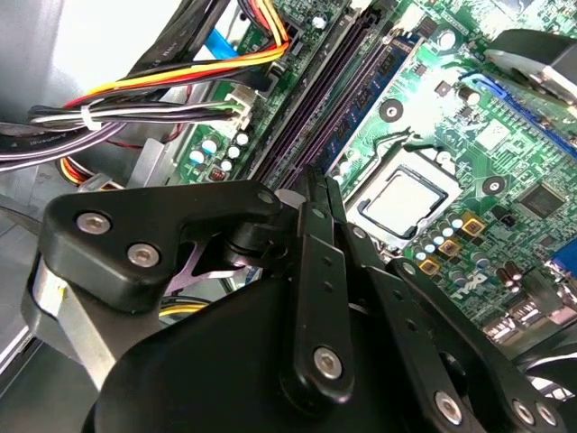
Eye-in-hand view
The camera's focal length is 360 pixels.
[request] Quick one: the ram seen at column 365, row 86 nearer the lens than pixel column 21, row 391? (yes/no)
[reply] yes
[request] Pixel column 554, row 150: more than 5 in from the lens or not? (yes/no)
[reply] yes
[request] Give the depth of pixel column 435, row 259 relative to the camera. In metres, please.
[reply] 0.225
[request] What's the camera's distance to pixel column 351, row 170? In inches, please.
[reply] 7.8
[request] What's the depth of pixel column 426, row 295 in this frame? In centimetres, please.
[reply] 11.3
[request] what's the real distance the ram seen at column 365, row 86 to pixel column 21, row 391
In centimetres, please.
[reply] 25.3
